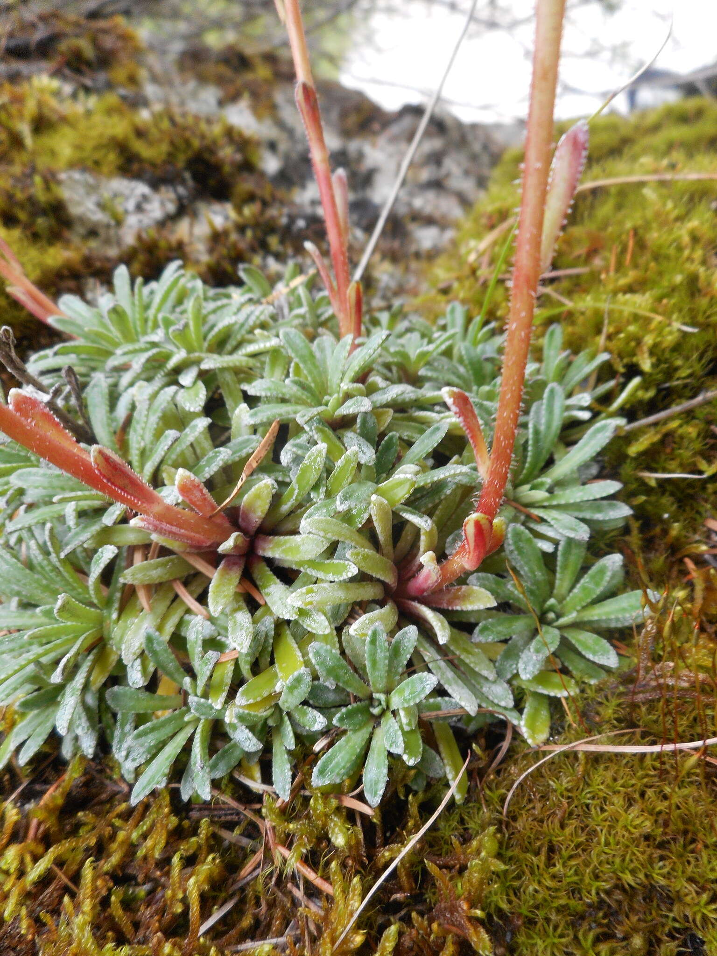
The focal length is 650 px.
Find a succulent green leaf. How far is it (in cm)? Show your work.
Position in the image: (610, 612)
Edge pixels: (555, 622), (642, 606)
Size in pixels = sqrt((642 - 555)^2 + (622 - 606)^2) = 88 px
Real size: about 1.3 cm
Distance from the camera = focal length * real size / size in pixels = 650 * 1.3 / 88 = 9.6 cm
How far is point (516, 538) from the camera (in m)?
0.096
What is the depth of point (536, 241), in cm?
7.1
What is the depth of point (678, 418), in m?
0.115
